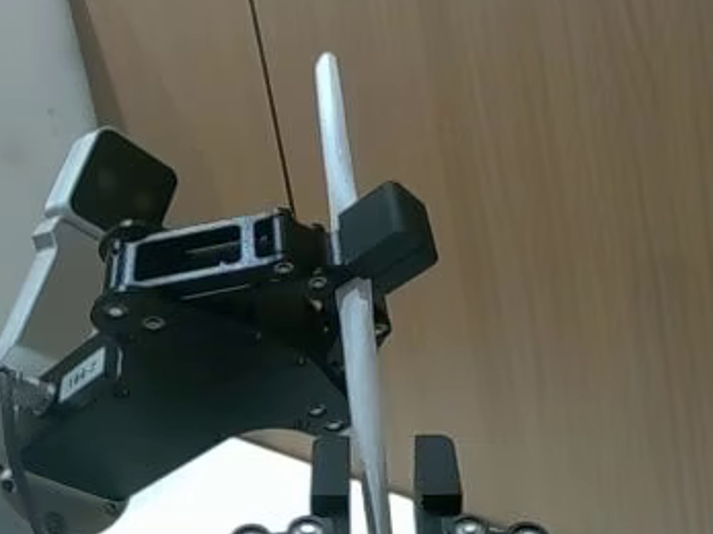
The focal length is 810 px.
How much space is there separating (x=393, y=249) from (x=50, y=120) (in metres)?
0.784

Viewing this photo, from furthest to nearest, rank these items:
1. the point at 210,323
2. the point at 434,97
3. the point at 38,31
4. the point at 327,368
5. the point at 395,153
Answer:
the point at 38,31 > the point at 395,153 > the point at 434,97 > the point at 327,368 > the point at 210,323

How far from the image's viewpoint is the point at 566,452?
1.734 feet

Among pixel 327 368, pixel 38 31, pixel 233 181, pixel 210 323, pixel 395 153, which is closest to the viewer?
pixel 210 323

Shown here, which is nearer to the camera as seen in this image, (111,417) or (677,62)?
(111,417)

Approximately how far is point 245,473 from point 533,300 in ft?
1.250

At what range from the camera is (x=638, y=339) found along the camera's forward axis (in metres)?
0.462

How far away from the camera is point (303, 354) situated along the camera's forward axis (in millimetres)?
213

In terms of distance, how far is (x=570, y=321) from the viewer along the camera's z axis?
0.496m

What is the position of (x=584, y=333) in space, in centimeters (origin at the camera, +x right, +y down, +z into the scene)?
(13.7, 4.0, 49.1)

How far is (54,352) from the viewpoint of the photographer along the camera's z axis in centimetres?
30.7

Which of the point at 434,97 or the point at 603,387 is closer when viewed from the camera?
the point at 603,387

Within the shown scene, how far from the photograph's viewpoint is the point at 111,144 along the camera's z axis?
32.6 cm

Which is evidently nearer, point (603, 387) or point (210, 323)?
point (210, 323)

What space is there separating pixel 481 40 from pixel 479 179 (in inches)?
3.40

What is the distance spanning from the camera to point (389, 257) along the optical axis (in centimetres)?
19.4

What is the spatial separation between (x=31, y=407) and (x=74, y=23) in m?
0.766

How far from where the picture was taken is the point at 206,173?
0.772m

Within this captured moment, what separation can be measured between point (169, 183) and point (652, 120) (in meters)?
0.248

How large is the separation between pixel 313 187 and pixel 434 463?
0.504 meters

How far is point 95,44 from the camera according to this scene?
872 mm

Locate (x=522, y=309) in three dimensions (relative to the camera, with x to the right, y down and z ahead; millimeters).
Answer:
(106, 27, 522)

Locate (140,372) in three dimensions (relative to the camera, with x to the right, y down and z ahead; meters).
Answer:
(-0.057, 0.028, 0.213)
